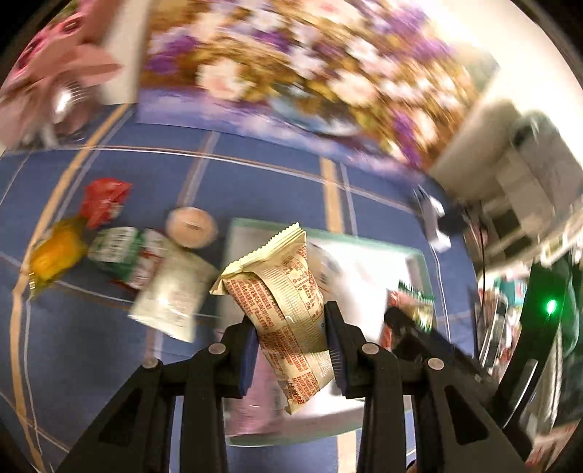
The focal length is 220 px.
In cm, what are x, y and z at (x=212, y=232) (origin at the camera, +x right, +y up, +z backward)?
(-7.8, 1.7, -21.4)

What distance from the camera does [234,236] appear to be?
0.234 metres

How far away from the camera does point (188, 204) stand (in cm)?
25.4

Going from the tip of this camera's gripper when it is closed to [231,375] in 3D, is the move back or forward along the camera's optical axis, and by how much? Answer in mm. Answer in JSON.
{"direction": "back", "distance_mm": 62}

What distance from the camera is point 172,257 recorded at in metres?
0.187

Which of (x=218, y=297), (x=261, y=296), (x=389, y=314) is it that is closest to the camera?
(x=261, y=296)

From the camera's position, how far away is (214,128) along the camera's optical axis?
323 millimetres

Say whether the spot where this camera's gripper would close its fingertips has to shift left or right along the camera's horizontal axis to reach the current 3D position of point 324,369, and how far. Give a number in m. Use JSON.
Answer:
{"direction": "right", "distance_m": 0.020}

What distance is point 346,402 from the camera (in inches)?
8.15

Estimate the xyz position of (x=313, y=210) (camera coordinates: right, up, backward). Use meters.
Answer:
(0.034, 0.056, -0.316)

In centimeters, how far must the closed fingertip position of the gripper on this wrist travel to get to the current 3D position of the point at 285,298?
2.6

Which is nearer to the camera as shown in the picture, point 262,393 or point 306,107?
point 262,393

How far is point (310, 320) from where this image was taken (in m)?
0.109

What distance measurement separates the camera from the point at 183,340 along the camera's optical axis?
18.5 cm

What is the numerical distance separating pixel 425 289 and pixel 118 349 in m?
0.408

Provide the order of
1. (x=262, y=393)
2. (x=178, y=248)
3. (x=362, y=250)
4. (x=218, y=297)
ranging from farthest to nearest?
(x=362, y=250) > (x=218, y=297) > (x=178, y=248) > (x=262, y=393)

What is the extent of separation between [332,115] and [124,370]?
1.450 feet

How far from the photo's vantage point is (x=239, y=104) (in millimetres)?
294

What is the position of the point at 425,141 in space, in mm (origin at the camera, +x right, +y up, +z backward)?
(263, 211, -342)

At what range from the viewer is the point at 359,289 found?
0.279 meters

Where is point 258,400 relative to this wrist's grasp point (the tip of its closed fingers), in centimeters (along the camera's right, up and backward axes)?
(-2.6, -8.6, -1.8)

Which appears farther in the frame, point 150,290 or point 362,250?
point 362,250

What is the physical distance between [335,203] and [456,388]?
31.2cm

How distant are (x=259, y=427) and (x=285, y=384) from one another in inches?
3.06

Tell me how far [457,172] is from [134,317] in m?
0.769

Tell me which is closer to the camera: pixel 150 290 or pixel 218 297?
pixel 150 290

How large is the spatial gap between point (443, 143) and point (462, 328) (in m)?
0.372
